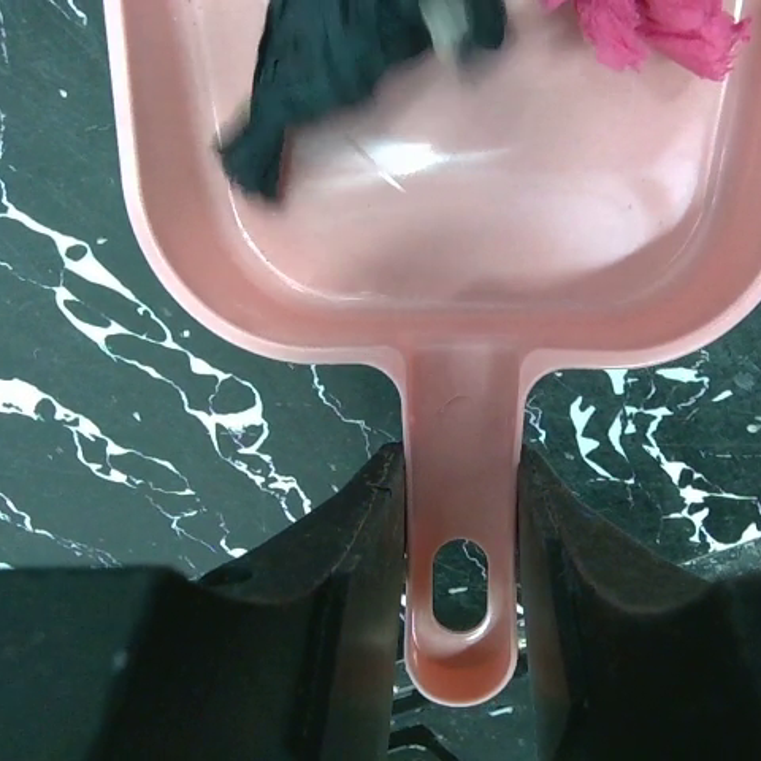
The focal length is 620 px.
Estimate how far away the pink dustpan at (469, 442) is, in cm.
14.1
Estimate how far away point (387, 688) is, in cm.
9.9
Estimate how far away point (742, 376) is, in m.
0.193
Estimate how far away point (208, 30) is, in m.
0.142
